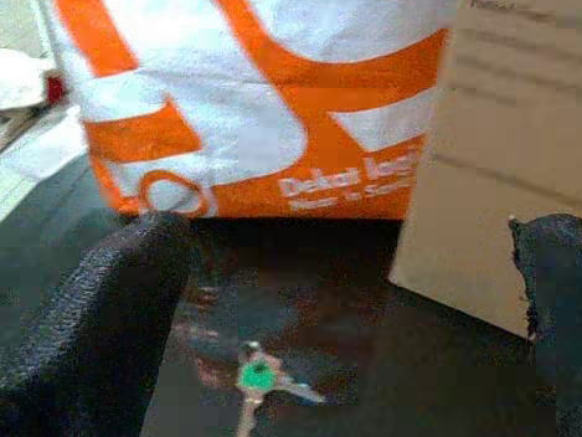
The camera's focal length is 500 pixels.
Ranking the point at [371, 358] and the point at [76, 104] by depth, the farther comes out as the point at [76, 104].
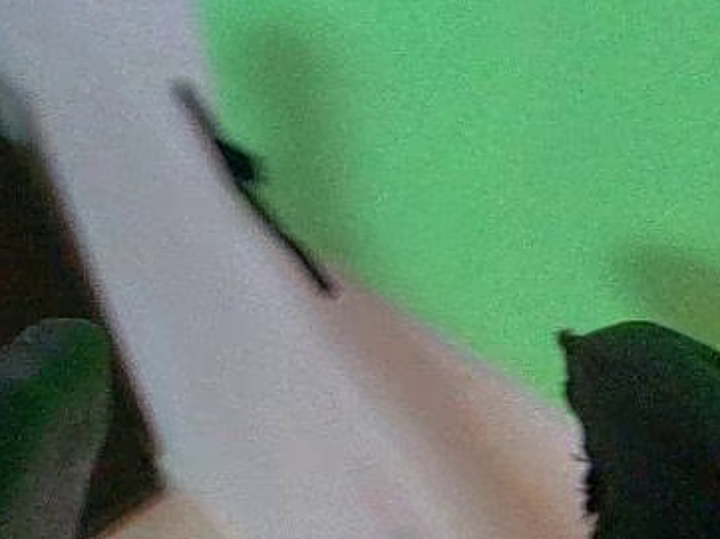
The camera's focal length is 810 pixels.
Ranking the point at [293, 72] and the point at [687, 394] by depth, the farther comes out as the point at [293, 72].
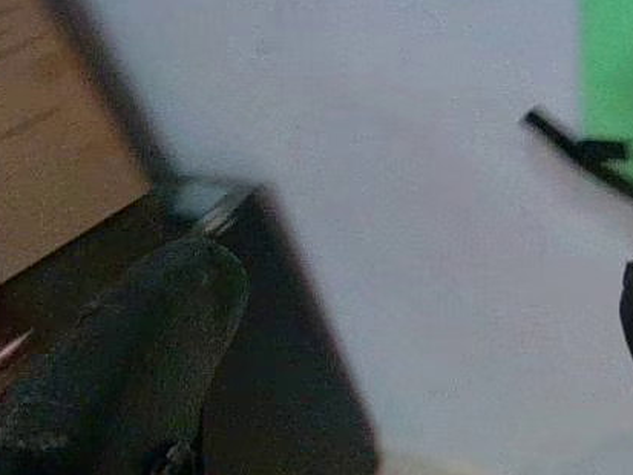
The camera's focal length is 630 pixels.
Ranking the point at [480, 80] and the point at [34, 32] by depth, the farther comes out as the point at [34, 32].
